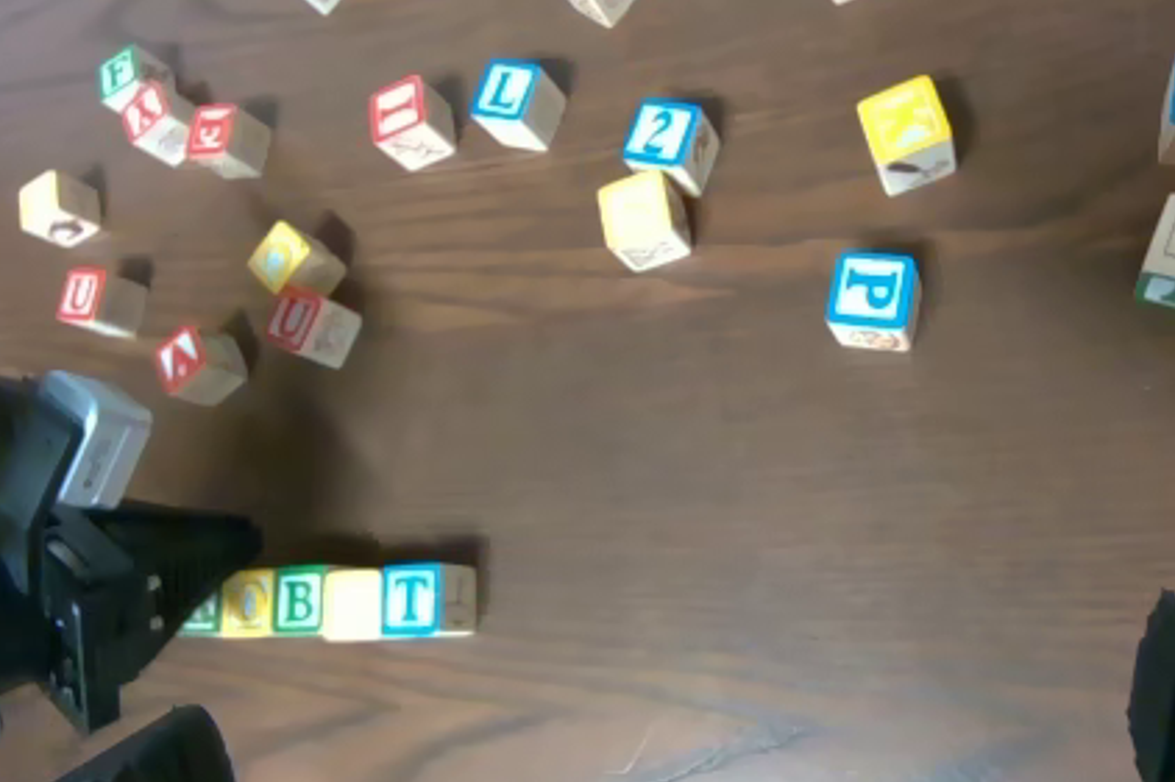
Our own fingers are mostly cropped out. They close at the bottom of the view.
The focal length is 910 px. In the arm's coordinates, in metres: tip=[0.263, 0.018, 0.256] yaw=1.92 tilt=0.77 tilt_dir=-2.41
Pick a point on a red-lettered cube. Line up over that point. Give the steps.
Red-lettered cube: pixel (313, 329)
Spot straight below the gripper: (906, 701)
Offset right in the picture ~ -0.266 m
Offset up in the picture ~ 0.170 m
Picture right, in the arm's axes = (cos(yaw), sin(yaw)) = (cos(1.92), sin(1.92)) = (-0.342, 0.940)
Picture up, in the arm's axes = (-sin(yaw), cos(yaw)) = (-0.940, -0.342)
Move = offset right * picture right + offset up * picture up = -0.266 * (-0.342, 0.940) + 0.170 * (-0.940, -0.342) = (-0.069, -0.308) m
New position = tip + move = (0.263, 0.018) + (-0.069, -0.308) = (0.194, -0.290) m
Length of the move = sqrt((-0.069)**2 + (-0.308)**2) = 0.316 m
Lined up before the move (within 0.02 m)? 0.316 >= 0.02, so no
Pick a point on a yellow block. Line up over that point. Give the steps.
Yellow block: pixel (900, 115)
Spot straight below the gripper: (906, 701)
Offset right in the picture ~ 0.016 m
Offset up in the picture ~ 0.221 m
Picture right, in the arm's axes = (cos(yaw), sin(yaw)) = (cos(1.92), sin(1.92)) = (-0.342, 0.940)
Picture up, in the arm's axes = (-sin(yaw), cos(yaw)) = (-0.940, -0.342)
Move = offset right * picture right + offset up * picture up = 0.016 * (-0.342, 0.940) + 0.221 * (-0.940, -0.342) = (-0.213, -0.061) m
New position = tip + move = (0.263, 0.018) + (-0.213, -0.061) = (0.050, -0.043) m
Length of the move = sqrt((-0.213)**2 + (-0.061)**2) = 0.222 m
Lined up before the move (within 0.02 m)? 0.222 >= 0.02, so no
